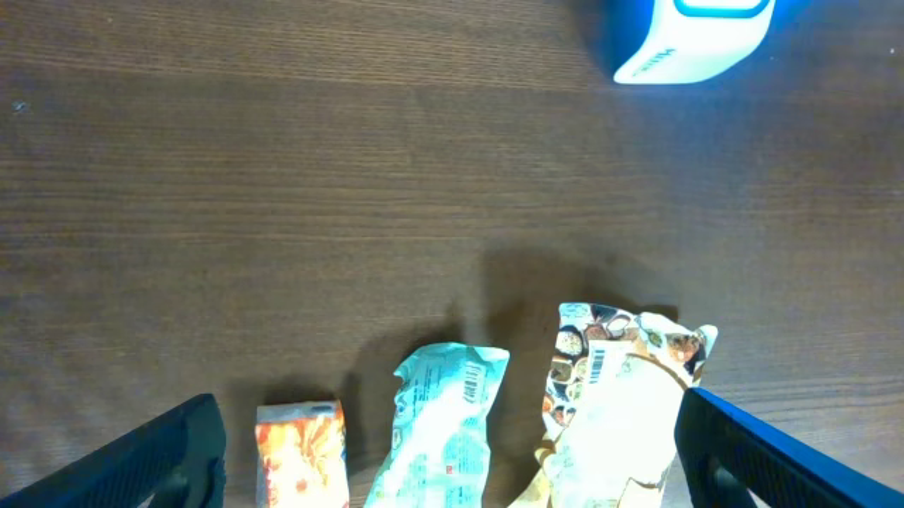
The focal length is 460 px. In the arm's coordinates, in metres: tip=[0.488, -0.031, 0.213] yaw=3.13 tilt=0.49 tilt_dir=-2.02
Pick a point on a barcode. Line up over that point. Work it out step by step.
Barcode: pixel (472, 369)
Where the gripper would land: (379, 297)
Error right in the image: about 0.056 m
Error up in the image: about -0.041 m
Image right, in the arm's axes = (cos(yaw), sin(yaw)) = (cos(3.13), sin(3.13)) = (-1.000, 0.012)
Image up, in the arm's axes = (-sin(yaw), cos(yaw)) = (-0.012, -1.000)
Move = error right * image right + error up * image up = 0.056 * (-1.000, 0.012) + (-0.041) * (-0.012, -1.000) = (-0.056, 0.042) m
Target = tip + move = (0.488, -0.031) + (-0.056, 0.042) = (0.432, 0.011) m
Length of the move = sqrt((-0.056)^2 + 0.042^2) = 0.070 m
Lined up before moving (within 0.02 m)? 0.070 >= 0.02, so no
